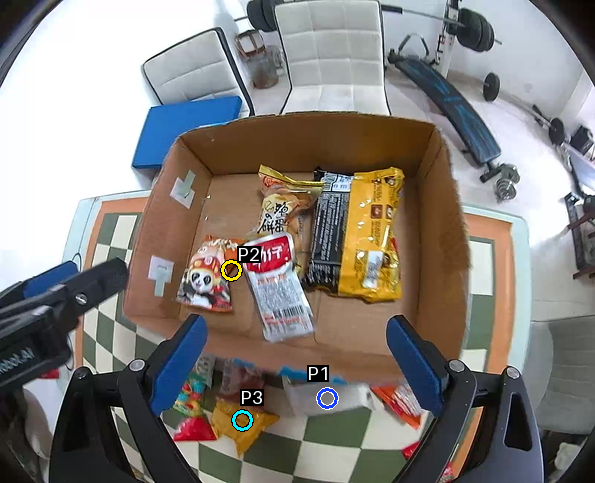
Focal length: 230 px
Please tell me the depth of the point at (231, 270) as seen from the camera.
31 cm
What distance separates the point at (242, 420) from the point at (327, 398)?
11 cm
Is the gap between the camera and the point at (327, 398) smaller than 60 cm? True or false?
true
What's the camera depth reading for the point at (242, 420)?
22 cm
